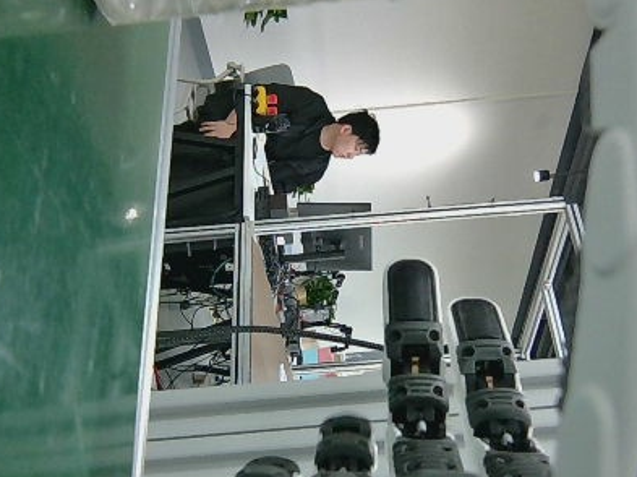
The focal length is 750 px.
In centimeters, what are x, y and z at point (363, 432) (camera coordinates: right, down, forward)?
(1.3, 5.7, 21.8)

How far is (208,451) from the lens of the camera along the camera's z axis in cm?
42.2

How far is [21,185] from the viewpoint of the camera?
0.641 ft

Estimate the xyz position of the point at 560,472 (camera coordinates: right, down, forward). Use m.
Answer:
(0.025, 0.024, 0.076)

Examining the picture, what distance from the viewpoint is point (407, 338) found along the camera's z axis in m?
0.222

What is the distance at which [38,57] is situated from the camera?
216mm

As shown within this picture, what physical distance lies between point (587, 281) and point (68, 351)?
0.587 ft

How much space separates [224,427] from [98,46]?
23.3 centimetres

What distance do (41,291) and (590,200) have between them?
16.1 cm

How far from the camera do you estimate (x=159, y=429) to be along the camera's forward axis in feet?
1.414

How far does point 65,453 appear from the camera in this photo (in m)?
0.212

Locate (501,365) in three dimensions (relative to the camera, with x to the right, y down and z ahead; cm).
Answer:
(5.3, 3.7, 21.6)

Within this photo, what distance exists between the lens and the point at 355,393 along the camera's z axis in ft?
1.423

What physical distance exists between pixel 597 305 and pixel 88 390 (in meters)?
0.195

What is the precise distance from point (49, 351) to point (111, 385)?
61 millimetres

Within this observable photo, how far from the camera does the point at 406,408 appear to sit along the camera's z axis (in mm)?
210

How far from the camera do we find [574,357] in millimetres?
78
